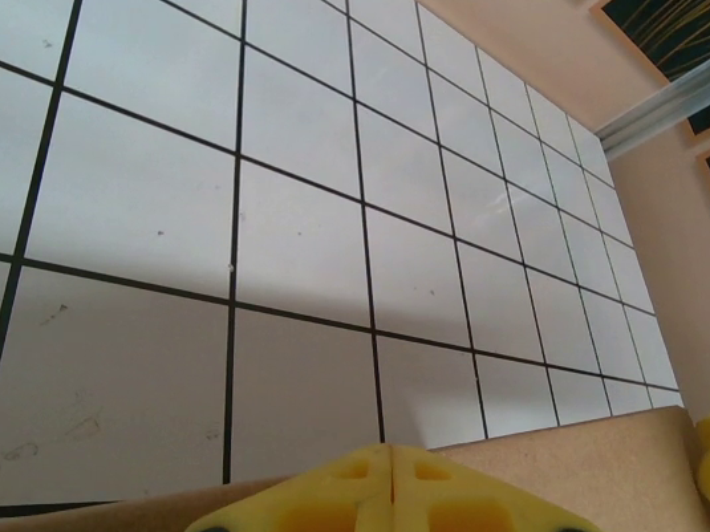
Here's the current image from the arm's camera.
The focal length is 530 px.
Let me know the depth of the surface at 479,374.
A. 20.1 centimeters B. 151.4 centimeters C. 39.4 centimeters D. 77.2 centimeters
C
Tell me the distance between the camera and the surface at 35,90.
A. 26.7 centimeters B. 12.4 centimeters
A
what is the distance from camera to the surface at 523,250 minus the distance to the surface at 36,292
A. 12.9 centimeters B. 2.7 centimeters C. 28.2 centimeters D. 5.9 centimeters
C
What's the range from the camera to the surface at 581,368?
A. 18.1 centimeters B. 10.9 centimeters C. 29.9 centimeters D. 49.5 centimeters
D
